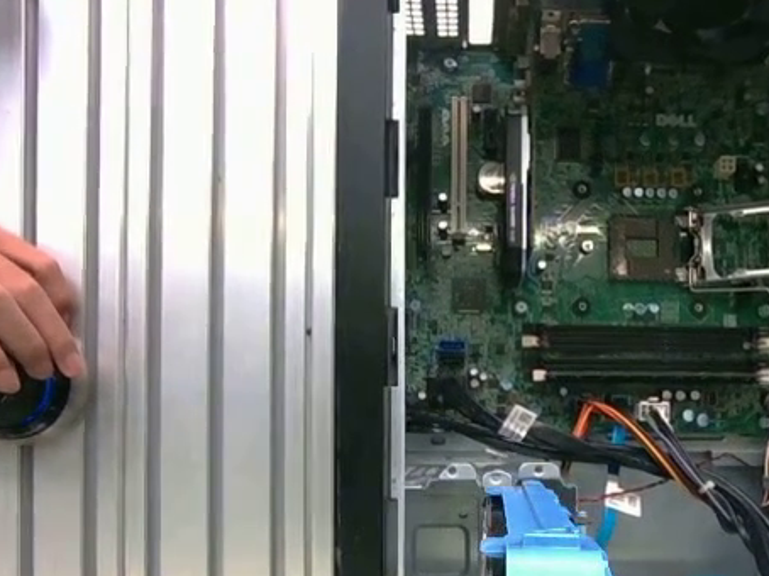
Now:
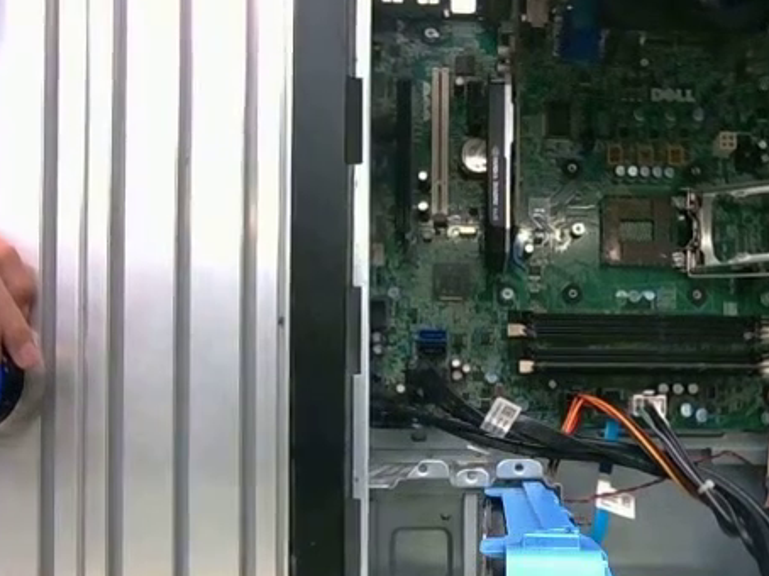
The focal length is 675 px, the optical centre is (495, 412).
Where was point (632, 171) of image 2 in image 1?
[638, 192]
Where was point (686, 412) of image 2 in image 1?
[688, 417]
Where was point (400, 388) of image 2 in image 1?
[421, 395]
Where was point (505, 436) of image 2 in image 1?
[522, 440]
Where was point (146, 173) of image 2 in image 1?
[182, 193]
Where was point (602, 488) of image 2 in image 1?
[610, 489]
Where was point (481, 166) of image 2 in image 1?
[497, 188]
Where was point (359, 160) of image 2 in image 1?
[396, 191]
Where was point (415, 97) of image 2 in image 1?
[435, 123]
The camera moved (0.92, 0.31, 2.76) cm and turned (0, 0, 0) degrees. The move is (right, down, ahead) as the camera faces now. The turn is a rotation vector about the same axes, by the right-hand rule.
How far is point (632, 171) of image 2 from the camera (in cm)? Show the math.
Match in image 1: (638, 192)
Lens distortion: small
Without the rotation = (638, 192) rotated by (0, 0, 0) degrees = (638, 192)
Shift in y = 192 - 171 = 21 px
Pixels from centre = 192 - 412 = -220 px
Depth = (focal length × move down - pixels from centre × move ahead) / shift = (675 × 0.31 - (-220) × 2.76) / 21 = (209.25 - (-607.2)) / 21 = 816.45 / 21 = 38.9 cm
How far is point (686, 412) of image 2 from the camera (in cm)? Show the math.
Match in image 1: (688, 417)
Lens distortion: small
Without the rotation = (688, 417) rotated by (0, 0, 0) degrees = (688, 417)
Shift in y = 417 - 412 = 5 px, too small to triangulate
Estimated depth ≈ 39.2 cm
